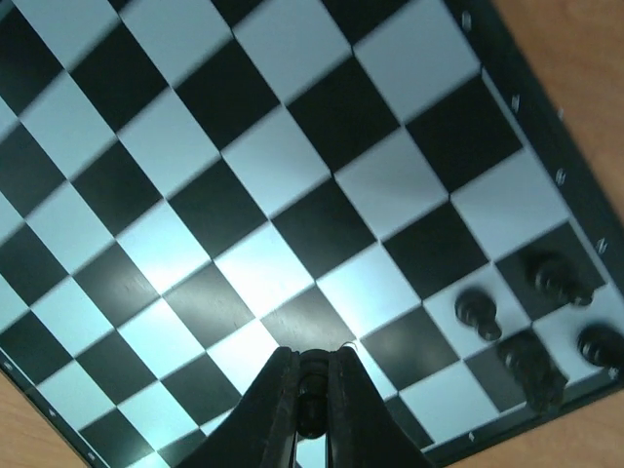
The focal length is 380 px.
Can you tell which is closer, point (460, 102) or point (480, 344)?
point (460, 102)

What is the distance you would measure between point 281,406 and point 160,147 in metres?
0.123

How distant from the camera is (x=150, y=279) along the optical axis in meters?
0.170

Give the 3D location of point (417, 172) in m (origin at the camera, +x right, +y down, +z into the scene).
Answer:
(0.040, -0.023, 0.144)

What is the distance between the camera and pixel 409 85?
13.7 centimetres

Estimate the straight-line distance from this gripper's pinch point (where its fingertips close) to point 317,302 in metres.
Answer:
0.067

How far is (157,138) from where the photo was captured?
0.153 metres

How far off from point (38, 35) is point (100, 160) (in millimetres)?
52

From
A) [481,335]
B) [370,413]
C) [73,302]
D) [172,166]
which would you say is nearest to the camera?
[370,413]

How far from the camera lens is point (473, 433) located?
17.0cm

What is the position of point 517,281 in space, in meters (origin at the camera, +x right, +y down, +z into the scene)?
(0.081, 0.019, 0.150)

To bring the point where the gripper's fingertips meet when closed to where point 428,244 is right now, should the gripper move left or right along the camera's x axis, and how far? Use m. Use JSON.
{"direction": "right", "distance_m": 0.045}

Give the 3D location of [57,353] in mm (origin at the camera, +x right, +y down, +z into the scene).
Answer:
(-128, 60, 189)

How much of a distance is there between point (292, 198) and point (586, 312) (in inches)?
4.91

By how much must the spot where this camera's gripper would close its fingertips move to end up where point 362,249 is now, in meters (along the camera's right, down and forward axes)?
(0.019, -0.028, 0.059)

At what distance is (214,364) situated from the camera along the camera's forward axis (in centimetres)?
17.7

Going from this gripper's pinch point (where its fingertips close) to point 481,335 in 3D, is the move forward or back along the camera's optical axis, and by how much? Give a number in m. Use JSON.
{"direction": "forward", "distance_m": 0.039}

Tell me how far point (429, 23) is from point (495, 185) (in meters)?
0.062

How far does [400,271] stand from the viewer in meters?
0.154

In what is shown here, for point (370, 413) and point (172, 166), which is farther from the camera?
point (172, 166)

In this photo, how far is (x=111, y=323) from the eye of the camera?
18.0 cm

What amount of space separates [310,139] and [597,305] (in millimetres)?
129

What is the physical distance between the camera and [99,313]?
0.179 m

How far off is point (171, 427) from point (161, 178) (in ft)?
0.412

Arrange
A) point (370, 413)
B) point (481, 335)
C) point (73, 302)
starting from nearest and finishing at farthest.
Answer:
point (370, 413) → point (481, 335) → point (73, 302)

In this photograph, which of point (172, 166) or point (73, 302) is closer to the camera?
point (172, 166)

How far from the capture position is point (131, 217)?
164 mm
